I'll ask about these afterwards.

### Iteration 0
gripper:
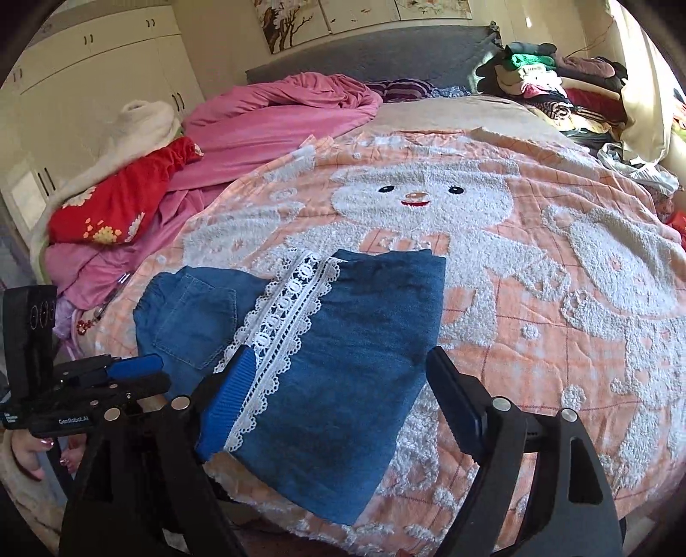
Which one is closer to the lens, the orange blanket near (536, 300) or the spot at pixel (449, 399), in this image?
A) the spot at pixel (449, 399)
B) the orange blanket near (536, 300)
A
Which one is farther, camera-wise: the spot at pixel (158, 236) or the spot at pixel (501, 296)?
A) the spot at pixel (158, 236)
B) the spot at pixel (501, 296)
A
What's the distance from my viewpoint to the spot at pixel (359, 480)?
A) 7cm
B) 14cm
B

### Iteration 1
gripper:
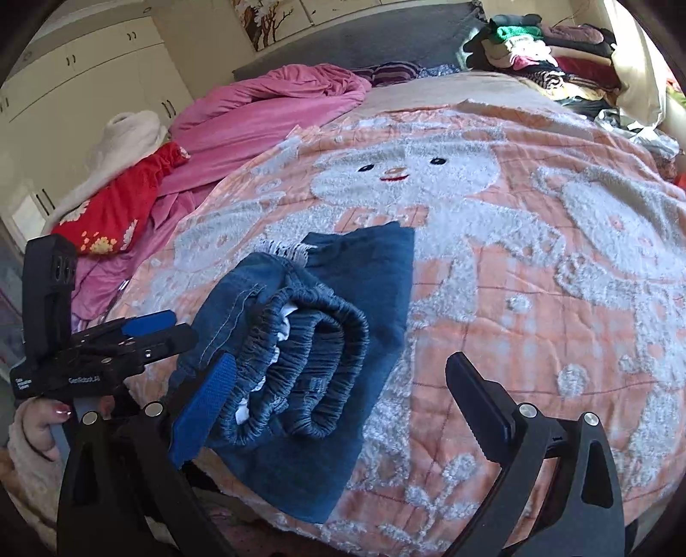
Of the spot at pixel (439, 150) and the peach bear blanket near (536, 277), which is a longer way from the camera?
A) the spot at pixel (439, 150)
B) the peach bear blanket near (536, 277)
A
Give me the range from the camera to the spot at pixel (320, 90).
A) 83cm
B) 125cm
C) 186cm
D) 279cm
A
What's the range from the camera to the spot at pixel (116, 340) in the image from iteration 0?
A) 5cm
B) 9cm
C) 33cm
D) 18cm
C
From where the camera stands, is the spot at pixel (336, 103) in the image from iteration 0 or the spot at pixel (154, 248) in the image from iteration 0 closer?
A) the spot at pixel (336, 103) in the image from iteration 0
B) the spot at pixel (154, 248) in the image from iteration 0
B
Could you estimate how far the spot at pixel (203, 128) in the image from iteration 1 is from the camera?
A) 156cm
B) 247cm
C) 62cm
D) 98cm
C
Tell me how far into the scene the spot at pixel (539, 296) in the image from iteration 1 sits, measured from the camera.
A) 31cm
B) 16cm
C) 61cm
B
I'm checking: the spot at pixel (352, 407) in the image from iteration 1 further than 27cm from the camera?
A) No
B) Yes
A
